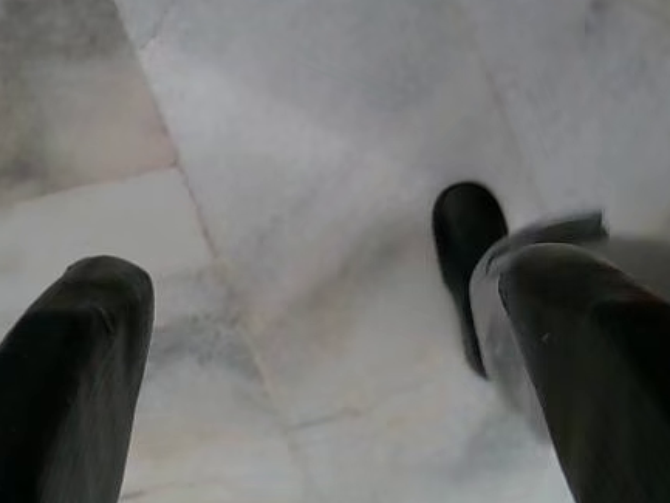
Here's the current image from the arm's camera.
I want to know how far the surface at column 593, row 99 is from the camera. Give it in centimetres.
61.9
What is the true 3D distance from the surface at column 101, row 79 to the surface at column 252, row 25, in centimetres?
17.1
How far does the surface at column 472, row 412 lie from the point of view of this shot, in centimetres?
64.0
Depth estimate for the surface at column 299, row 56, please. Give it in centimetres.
63.1
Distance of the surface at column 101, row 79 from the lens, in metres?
0.648
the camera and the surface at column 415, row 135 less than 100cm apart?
Yes
